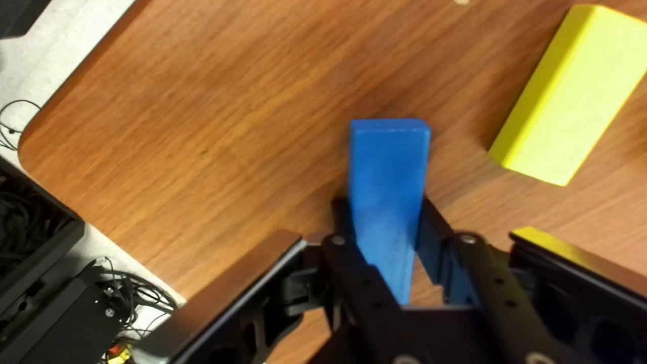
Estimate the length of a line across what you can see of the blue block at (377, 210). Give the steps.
Actual size ≈ 3.0 cm
Edge pixels: (350, 209), (420, 212)
Size in pixels = √((420 - 350)² + (212 - 209)²) = 70 px
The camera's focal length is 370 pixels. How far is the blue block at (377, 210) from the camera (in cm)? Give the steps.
Distance from the camera = focal length · actual size / size in pixels = 370 · 3.0 / 70 = 15.9 cm
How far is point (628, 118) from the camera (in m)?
0.158
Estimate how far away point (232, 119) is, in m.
0.160
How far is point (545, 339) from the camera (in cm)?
7.6
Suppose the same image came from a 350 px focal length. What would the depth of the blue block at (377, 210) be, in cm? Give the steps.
Distance from the camera = focal length · actual size / size in pixels = 350 · 3.0 / 70 = 15.0 cm
